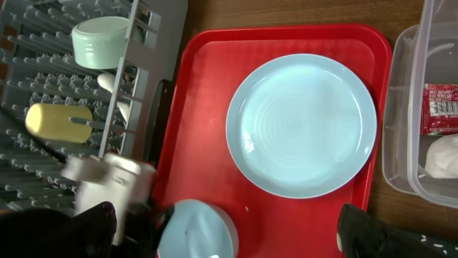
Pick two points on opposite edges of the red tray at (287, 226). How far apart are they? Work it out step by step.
Physical size ≈ 29.7 cm
Opposite edges: (169, 119), (375, 153)
Size in the image = √((375 − 169)² + (153 − 119)²) = 209 px
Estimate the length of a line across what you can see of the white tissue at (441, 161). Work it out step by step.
Physical size ≈ 3.8 cm
Opposite edges: (441, 137), (441, 178)
Size in the image = 178 − 137 = 41 px
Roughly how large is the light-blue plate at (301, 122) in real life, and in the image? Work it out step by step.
Physical size ≈ 18.6 cm
Opposite edges: (226, 126), (376, 126)
Size in the image = 376 − 226 = 150 px
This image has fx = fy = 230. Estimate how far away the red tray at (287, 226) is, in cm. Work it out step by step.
Depth = focal length × physical size ÷ size in the image = 230 × 29.7 ÷ 209 = 32.7 cm
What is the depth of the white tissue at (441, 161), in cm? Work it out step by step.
Depth = focal length × physical size ÷ size in the image = 230 × 3.8 ÷ 41 = 21.3 cm
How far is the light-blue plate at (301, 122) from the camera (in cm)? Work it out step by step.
Depth = focal length × physical size ÷ size in the image = 230 × 18.6 ÷ 150 = 28.5 cm
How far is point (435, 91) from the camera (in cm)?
23.8
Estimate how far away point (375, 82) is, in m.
0.277
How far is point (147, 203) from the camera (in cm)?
23.7
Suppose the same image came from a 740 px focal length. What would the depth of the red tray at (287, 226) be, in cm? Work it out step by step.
Depth = focal length × physical size ÷ size in the image = 740 × 29.7 ÷ 209 = 105.2 cm
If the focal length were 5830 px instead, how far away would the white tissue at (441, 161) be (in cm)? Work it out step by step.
Depth = focal length × physical size ÷ size in the image = 5830 × 3.8 ÷ 41 = 540.3 cm
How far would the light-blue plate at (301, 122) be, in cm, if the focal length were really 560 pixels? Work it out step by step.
Depth = focal length × physical size ÷ size in the image = 560 × 18.6 ÷ 150 = 69.4 cm
